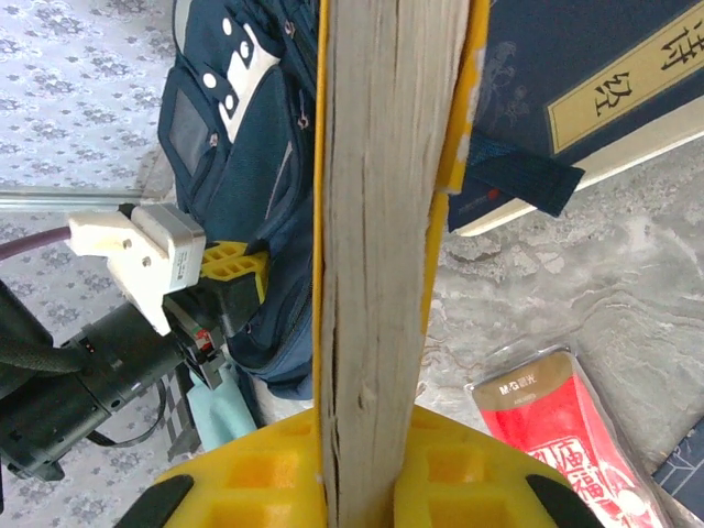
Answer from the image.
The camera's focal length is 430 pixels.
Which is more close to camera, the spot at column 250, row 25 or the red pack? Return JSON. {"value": "red pack"}
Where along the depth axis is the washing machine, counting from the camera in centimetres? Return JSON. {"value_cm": null}
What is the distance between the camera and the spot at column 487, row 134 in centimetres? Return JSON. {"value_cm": 25.6}
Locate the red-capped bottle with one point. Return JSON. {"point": null}
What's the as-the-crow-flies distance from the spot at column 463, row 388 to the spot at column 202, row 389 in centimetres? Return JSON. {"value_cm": 36.5}
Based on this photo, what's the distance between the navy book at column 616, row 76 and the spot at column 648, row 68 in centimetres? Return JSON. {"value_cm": 1.4}
